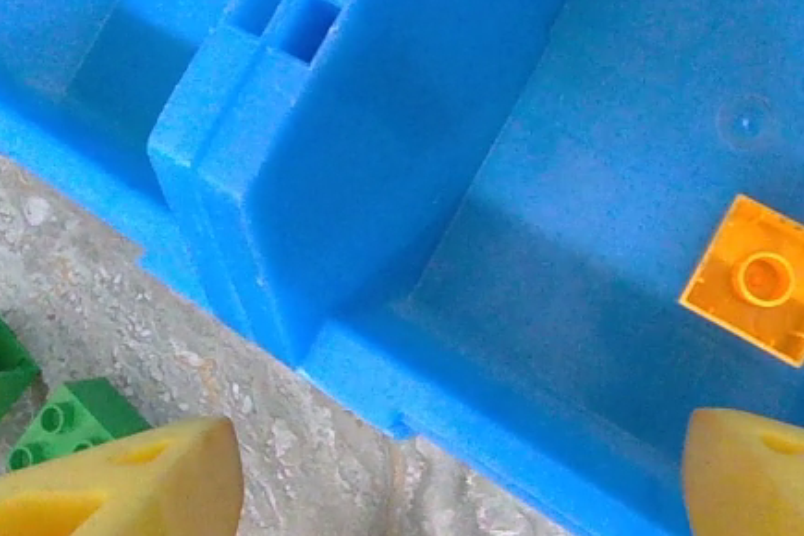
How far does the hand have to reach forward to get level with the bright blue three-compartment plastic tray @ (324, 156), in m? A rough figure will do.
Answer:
0.05 meters
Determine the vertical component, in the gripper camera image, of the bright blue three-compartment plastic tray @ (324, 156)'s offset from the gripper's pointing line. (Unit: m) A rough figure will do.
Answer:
Up 0.02 meters
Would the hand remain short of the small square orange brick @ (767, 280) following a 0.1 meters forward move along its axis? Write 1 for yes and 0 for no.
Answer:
0
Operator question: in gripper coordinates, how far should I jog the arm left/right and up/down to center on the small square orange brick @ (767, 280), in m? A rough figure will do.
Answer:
Right 0.08 meters and down 0.03 meters
